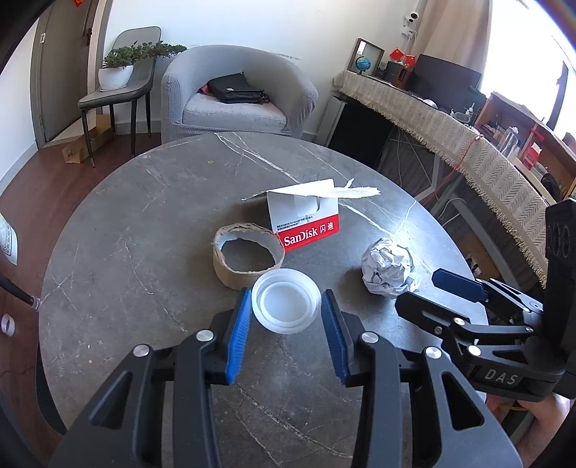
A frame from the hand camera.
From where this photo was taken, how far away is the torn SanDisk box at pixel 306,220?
Maybe 7.2 in.
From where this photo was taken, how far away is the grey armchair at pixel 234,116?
Maybe 32.9 in.
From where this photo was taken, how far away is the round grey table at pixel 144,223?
Maybe 6.1 in.
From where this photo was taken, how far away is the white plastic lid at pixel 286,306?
Maybe 4.9 in.
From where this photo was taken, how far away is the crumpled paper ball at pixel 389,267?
Maybe 5.9 in.
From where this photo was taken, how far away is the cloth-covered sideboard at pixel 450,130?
Maybe 24.0 in.
